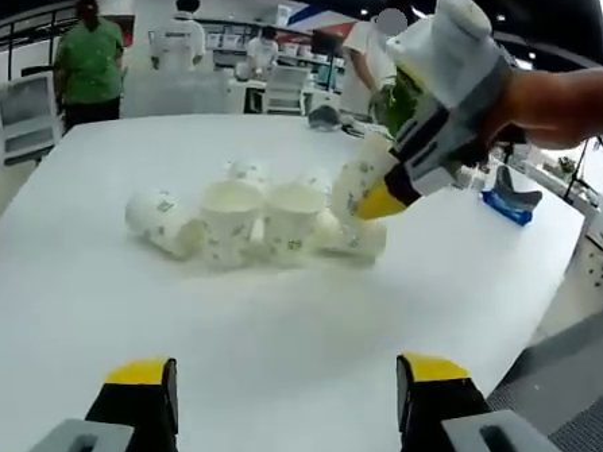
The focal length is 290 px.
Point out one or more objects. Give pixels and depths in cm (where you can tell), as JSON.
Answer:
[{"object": "round white table", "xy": [118, 336], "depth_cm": 21.5}, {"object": "grey mesh chair", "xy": [602, 377]}, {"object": "monitor", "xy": [23, 112]}]

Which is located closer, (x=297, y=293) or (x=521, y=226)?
(x=297, y=293)

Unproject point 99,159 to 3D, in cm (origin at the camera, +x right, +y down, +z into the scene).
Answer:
(-48.6, -16.3, 55.1)

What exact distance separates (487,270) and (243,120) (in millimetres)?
946

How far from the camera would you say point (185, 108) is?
1.01 meters

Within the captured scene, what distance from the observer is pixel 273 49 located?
359.5 centimetres

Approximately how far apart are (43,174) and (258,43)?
3.97 m

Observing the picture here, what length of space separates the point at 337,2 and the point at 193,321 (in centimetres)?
644.2

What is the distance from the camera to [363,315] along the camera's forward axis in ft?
0.99

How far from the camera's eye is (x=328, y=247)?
376 mm

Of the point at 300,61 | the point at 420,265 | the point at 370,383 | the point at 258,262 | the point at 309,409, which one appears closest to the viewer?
the point at 309,409

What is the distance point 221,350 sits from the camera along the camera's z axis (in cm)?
23.5

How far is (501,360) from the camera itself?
0.25 meters

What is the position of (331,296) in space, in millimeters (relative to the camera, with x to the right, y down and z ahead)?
(34, 80, 318)

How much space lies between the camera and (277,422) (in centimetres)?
18.5

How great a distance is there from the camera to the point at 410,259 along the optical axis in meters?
0.41

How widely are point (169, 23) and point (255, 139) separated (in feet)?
6.08

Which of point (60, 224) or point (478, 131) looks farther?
point (60, 224)
